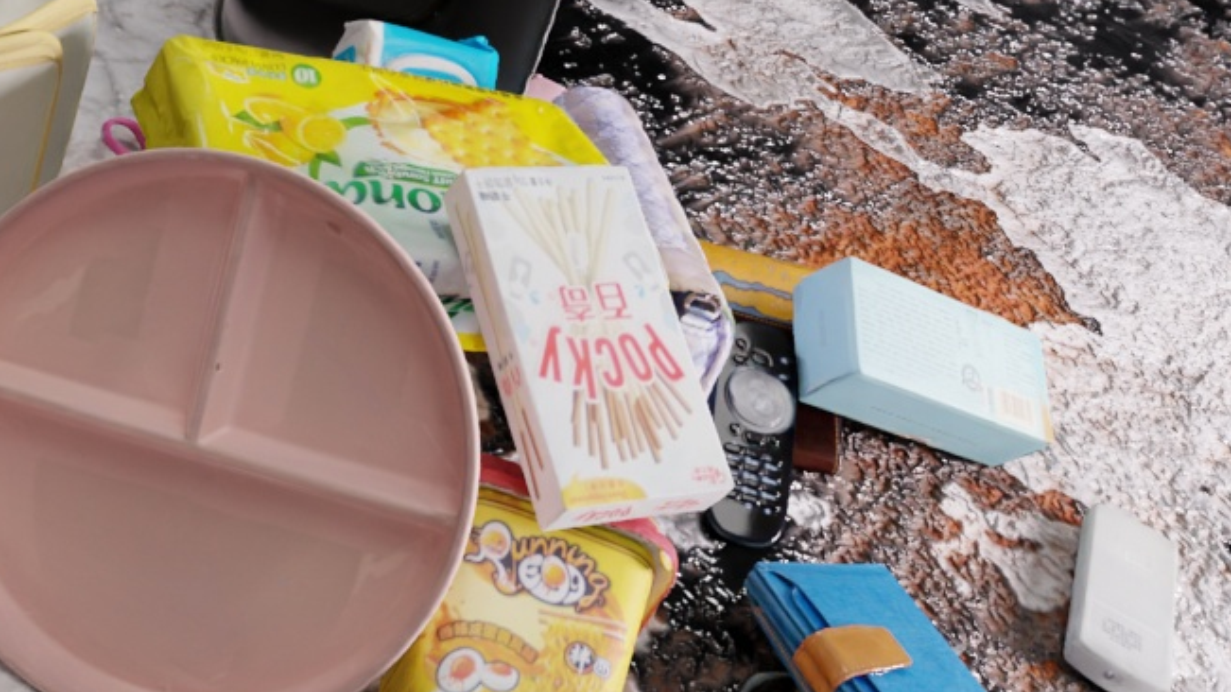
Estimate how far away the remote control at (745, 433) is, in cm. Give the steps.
Opposite edges: (762, 323), (743, 547)
Actual span across the line of sight ≈ 12.3 cm
Span in the image = √((762 - 743)² + (547 - 323)²) = 225 px
Focal length ≈ 1740 px
Distance = focal length · actual span / span in the image = 1740 · 12.3 / 225 = 95.1 cm
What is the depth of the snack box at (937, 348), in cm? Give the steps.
Opposite edges: (793, 317), (1049, 407)
Actual span across the line of sight ≈ 16.0 cm
Span in the image = √((1049 - 793)² + (407 - 317)²) = 271 px
Distance = focal length · actual span / span in the image = 1740 · 16.0 / 271 = 102.7 cm
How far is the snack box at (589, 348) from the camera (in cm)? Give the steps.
Opposite edges: (536, 168), (640, 519)
Actual span across the line of sight ≈ 15.4 cm
Span in the image = √((640 - 536)² + (519 - 168)²) = 366 px
Distance = focal length · actual span / span in the image = 1740 · 15.4 / 366 = 73.2 cm
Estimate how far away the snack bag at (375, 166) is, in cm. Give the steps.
Opposite edges: (132, 99), (604, 162)
Actual span across the line of sight ≈ 22.1 cm
Span in the image = √((604 - 132)² + (162 - 99)²) = 476 px
Distance = focal length · actual span / span in the image = 1740 · 22.1 / 476 = 80.8 cm
